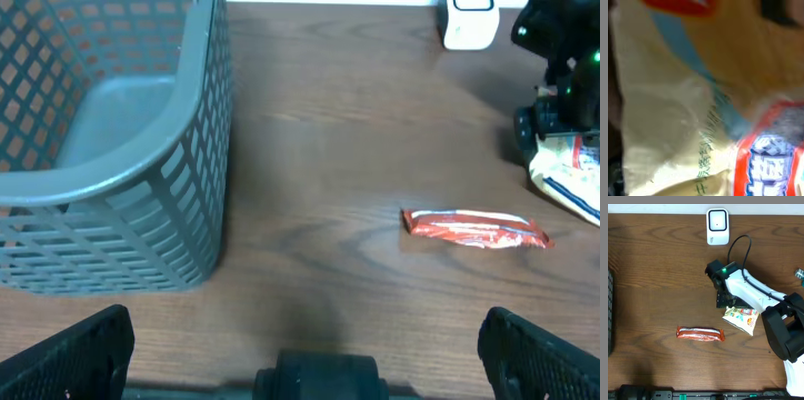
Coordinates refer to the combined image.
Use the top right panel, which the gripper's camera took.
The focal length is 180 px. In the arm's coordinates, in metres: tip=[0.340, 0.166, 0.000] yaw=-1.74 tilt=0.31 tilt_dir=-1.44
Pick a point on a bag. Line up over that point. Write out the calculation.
Bag: pixel (704, 109)
Going straight down, the gripper lands at: (713, 162)
Error right in the image ≈ -0.004 m
Error up in the image ≈ 0.031 m
Image right, in the arm's axes = (cos(yaw), sin(yaw)) = (cos(-1.74), sin(-1.74)) = (-0.168, -0.986)
Image up, in the arm's axes = (-sin(yaw), cos(yaw)) = (0.986, -0.168)
Move = error right × image right + error up × image up = -0.004 × (-0.168, -0.986) + 0.031 × (0.986, -0.168) = (0.031, -0.001) m
New position = tip + move = (0.340, 0.166) + (0.031, -0.001) = (0.371, 0.165) m
Distance to move = √(0.031² + (-0.001)²) = 0.031 m
Lined up to begin with (within 0.02 m)? 0.031 ≥ 0.02, so no
